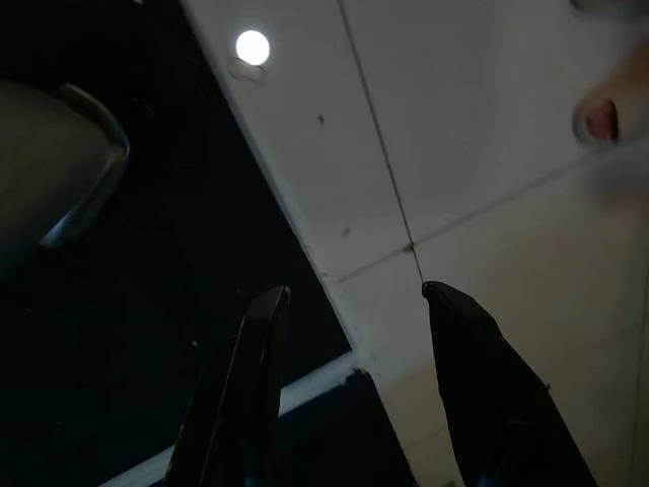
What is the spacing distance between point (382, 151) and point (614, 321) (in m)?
0.705

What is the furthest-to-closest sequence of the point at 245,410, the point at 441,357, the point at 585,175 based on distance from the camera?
1. the point at 585,175
2. the point at 441,357
3. the point at 245,410

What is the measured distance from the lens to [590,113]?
2.504 ft

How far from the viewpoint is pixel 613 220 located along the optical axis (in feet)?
2.727

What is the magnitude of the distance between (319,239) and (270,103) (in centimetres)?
21.2

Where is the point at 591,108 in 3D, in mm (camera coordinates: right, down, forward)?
(496, -242, 761)

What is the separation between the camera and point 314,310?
2.320 ft

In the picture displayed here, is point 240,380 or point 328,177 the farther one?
point 328,177

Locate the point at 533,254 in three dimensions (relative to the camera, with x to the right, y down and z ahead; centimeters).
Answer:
(41.2, 3.0, 80.8)

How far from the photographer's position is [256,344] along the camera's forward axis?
7.9cm

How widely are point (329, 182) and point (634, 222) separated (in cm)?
67.3

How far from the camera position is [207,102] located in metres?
0.540

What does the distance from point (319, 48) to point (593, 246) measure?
693 millimetres

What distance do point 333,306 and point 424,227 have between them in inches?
8.08

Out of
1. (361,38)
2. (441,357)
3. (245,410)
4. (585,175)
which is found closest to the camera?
(245,410)

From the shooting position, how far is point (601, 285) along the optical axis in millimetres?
867

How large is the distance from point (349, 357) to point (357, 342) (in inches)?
1.57

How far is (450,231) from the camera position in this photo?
28.24 inches

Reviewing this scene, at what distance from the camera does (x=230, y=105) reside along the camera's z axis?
53.1cm

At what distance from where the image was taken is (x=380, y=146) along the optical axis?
0.618m

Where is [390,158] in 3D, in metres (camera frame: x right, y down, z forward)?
(0.101, -0.122, 0.628)

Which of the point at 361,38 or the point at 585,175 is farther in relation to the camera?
the point at 585,175
